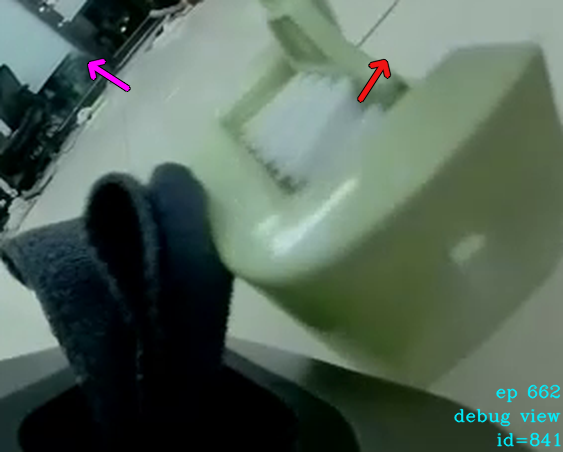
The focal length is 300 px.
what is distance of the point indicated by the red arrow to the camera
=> Roughly 23.1 centimeters
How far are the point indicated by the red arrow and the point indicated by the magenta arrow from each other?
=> Roughly 352.3 centimeters
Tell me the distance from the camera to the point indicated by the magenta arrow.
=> Roughly 253.1 centimeters
